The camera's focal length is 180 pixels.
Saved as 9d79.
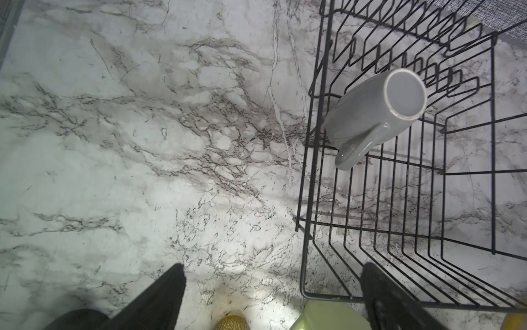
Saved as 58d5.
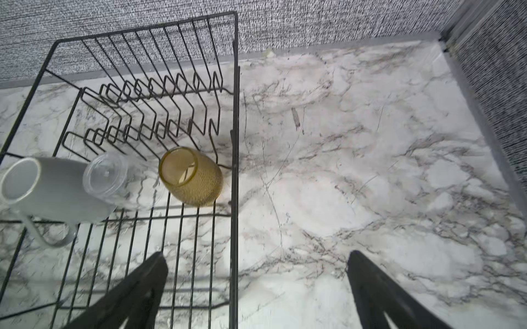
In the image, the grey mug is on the left.
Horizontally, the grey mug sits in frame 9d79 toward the right.
